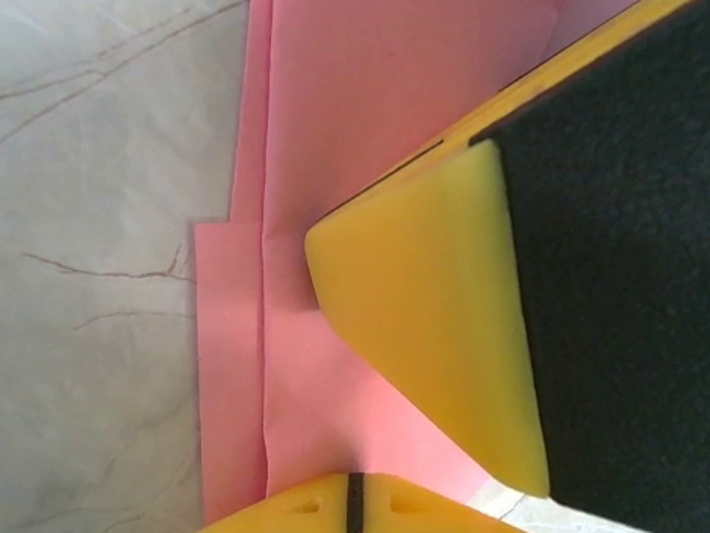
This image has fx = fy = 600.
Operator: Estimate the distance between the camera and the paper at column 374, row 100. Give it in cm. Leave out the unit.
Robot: 8.7
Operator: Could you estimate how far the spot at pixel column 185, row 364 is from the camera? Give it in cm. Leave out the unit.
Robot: 7.8
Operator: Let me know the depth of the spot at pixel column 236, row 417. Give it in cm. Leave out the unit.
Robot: 8.2
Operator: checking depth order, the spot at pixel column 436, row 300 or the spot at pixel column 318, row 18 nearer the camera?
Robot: spot at pixel column 436, row 300
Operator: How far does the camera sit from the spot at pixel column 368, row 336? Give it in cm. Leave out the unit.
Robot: 7.0
